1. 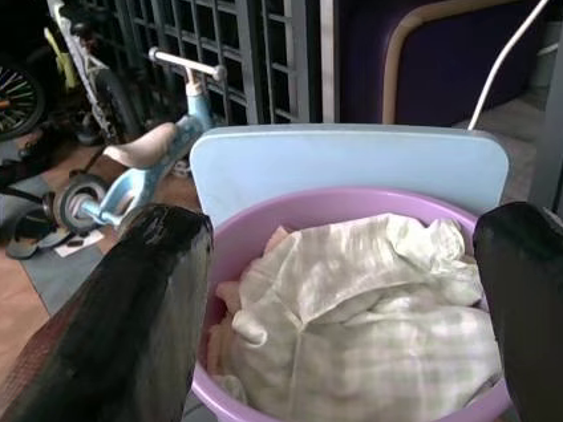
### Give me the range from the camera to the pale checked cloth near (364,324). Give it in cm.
I'd say 50.9 cm.

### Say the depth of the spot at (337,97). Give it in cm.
I'd estimate 153.2 cm.

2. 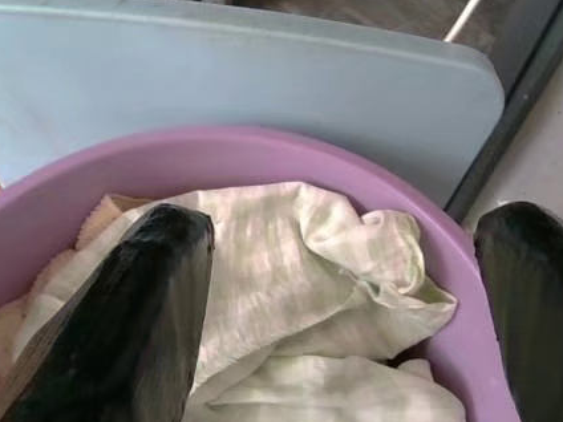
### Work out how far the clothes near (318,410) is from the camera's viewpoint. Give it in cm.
Approximately 28.8 cm.

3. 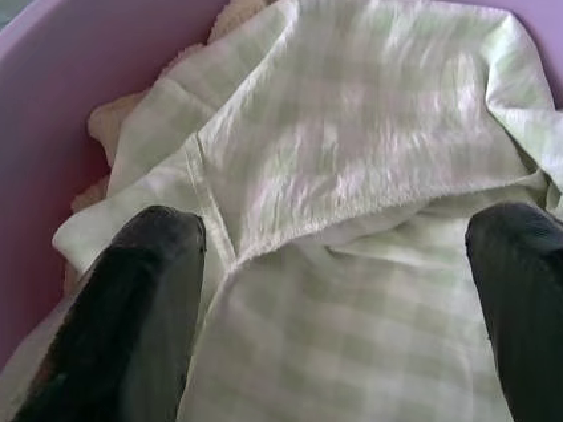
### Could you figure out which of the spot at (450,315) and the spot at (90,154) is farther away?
The spot at (90,154) is the farther one.

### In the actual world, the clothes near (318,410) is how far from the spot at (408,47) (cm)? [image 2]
My estimate is 21.4 cm.

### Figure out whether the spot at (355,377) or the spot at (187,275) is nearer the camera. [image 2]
The spot at (187,275) is the nearer one.

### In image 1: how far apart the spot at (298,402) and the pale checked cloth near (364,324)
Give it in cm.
About 10.0 cm apart.

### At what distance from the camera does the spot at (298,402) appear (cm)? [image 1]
It's 45.3 cm away.

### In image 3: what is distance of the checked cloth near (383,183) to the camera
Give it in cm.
Estimated at 21.1 cm.

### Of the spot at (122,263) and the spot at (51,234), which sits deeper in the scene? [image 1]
The spot at (51,234), it's more distant.

